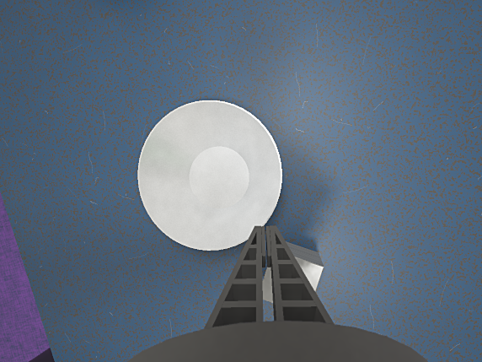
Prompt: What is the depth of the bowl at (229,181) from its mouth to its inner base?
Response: 3.2 centimeters.

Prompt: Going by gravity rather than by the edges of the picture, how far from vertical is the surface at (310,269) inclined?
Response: 90 degrees.

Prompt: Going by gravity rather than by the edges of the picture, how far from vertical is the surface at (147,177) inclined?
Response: 41 degrees.

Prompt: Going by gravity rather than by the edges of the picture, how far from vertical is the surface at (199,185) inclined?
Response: 90 degrees.

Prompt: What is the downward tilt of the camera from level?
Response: 78 degrees.

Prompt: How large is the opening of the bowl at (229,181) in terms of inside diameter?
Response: 12.3 centimeters.

